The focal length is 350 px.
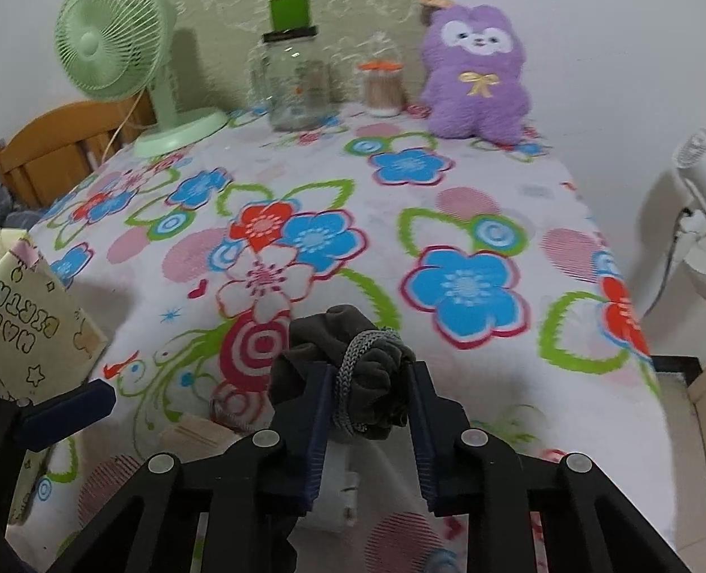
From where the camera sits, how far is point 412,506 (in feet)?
0.400

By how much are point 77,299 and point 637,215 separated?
859mm

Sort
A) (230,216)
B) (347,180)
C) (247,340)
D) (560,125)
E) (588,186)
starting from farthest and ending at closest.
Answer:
(588,186), (560,125), (347,180), (230,216), (247,340)

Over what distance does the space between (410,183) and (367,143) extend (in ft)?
0.363

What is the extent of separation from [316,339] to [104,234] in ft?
1.019

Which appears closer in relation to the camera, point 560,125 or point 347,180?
point 347,180

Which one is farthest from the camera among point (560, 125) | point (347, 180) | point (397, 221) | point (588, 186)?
point (588, 186)

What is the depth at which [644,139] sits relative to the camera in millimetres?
404

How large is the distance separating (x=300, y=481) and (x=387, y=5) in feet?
1.854

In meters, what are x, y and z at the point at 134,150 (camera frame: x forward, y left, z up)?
(0.470, 0.374, 0.229)

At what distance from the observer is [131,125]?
55.5 cm

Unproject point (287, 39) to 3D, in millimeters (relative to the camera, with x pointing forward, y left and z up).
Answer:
(338, 83, 299)

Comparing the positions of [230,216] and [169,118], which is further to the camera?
[169,118]

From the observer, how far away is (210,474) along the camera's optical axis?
6.9cm

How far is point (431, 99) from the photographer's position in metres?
0.376

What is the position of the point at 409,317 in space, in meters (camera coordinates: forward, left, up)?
(0.194, -0.032, -0.018)

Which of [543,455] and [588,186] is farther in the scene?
[588,186]

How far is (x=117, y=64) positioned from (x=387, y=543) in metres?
0.546

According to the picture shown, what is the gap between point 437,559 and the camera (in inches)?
4.08

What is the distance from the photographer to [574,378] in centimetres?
15.4

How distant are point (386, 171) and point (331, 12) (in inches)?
13.05

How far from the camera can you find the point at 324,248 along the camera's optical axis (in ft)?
0.798

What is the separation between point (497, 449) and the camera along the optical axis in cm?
7.0
